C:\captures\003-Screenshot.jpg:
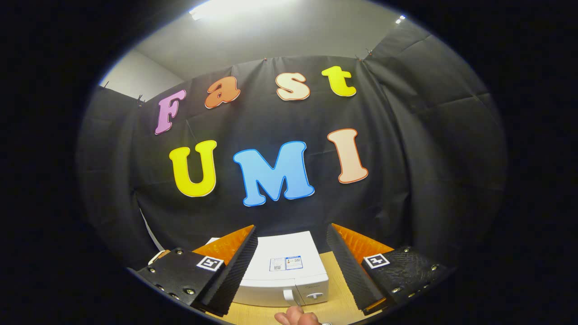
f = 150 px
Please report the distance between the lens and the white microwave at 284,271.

That's 11.2 in.

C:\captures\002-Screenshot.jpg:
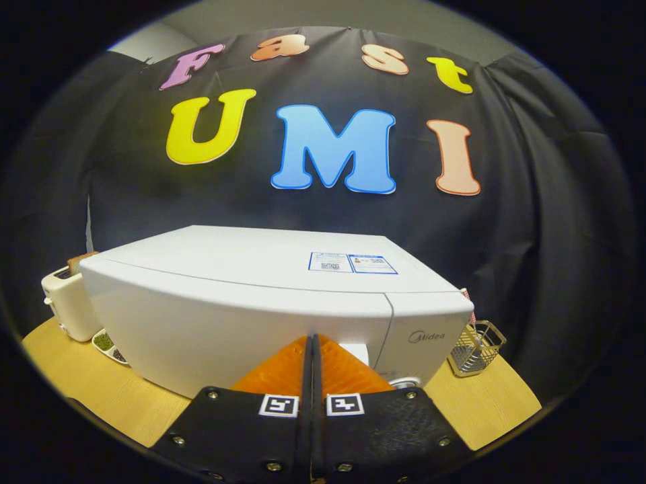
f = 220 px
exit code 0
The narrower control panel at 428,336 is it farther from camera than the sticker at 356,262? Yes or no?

No

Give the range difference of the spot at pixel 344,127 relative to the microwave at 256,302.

About 16.5 in further away.

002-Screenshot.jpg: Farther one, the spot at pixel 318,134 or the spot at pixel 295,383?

It would be the spot at pixel 318,134.

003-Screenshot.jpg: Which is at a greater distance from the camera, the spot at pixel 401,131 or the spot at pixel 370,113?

The spot at pixel 370,113 is more distant.

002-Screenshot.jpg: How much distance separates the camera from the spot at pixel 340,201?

Its depth is about 22.9 in.

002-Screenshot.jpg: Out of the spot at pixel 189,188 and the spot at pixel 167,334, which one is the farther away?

The spot at pixel 189,188 is deeper.

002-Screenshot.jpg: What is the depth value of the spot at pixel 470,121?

That's 20.6 in.

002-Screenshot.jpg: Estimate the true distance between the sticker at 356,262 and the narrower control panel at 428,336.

Approximately 4.5 in.

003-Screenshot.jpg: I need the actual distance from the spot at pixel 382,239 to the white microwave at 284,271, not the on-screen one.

Around 27.8 in.

